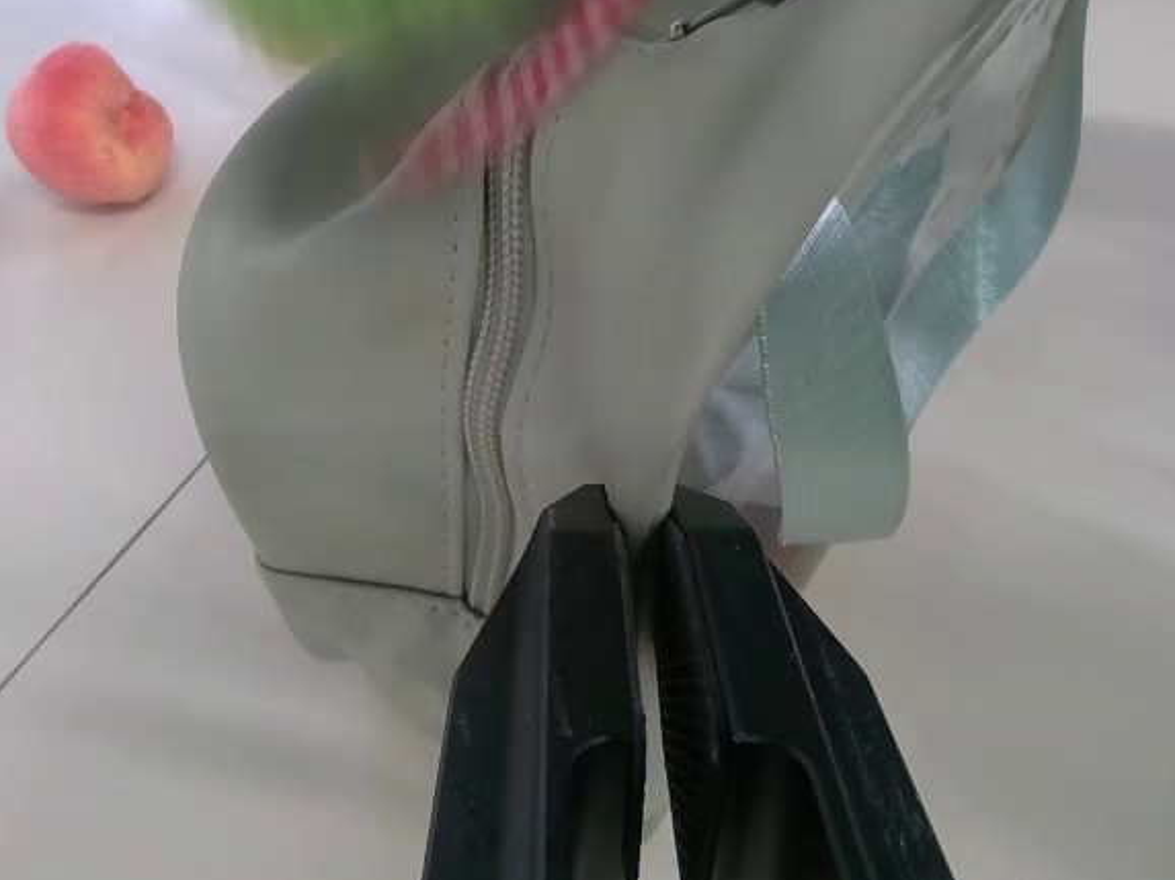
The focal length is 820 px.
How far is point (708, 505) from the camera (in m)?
0.088
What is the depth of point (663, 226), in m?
0.092
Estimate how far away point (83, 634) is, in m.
0.225
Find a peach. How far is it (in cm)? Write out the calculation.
Pixel: (91, 128)
Edge pixels: (43, 183), (136, 86)
Size in the image = sqrt((136 - 43)^2 + (183 - 86)^2) = 134 px
Real size ≈ 5.5 cm
Depth = focal length * real size / size in the image = 820 * 5.5 / 134 = 33.7 cm
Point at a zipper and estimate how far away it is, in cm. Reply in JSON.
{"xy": [497, 349], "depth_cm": 10.7}
